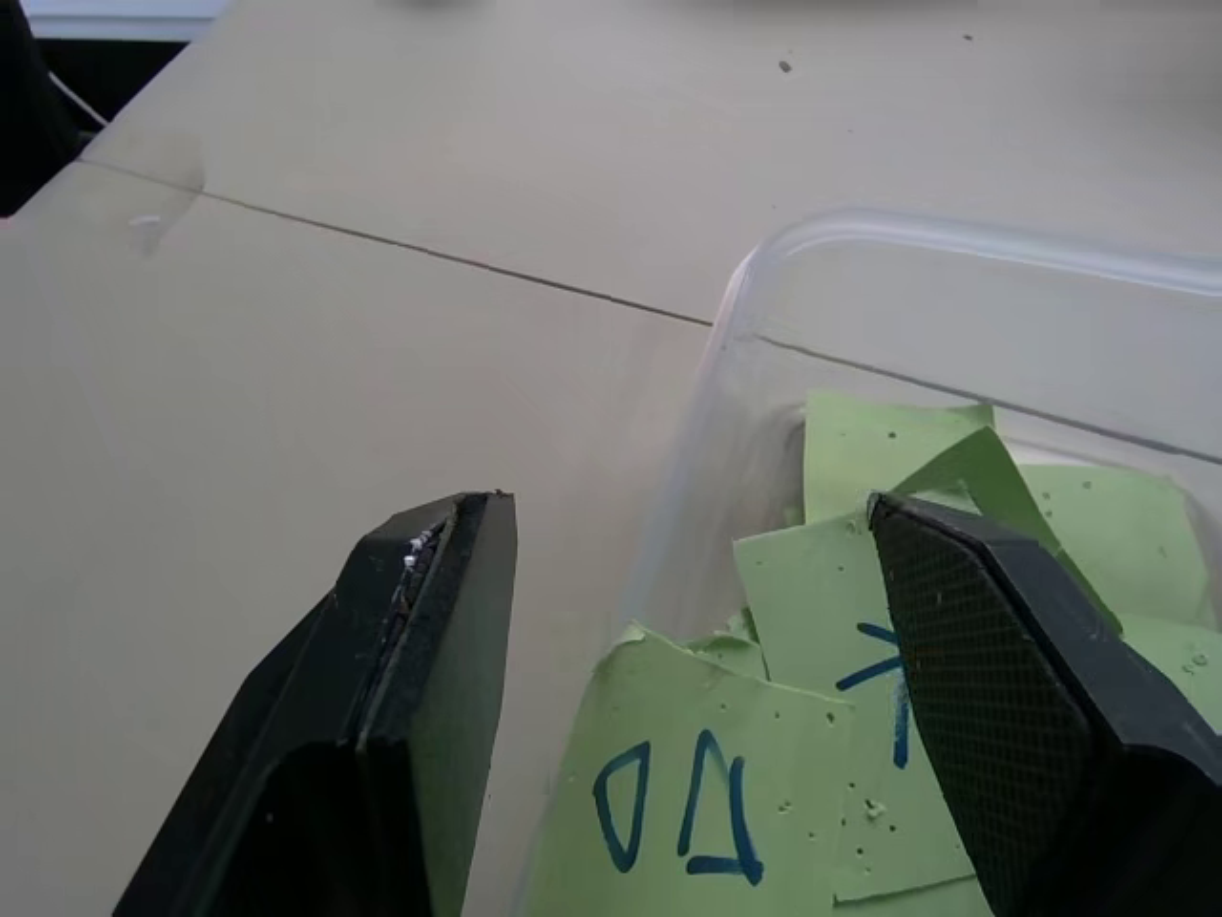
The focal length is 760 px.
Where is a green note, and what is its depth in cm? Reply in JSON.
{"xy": [701, 778], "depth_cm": 14.1}
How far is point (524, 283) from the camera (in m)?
0.247
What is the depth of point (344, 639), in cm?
6.3
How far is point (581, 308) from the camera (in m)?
0.239
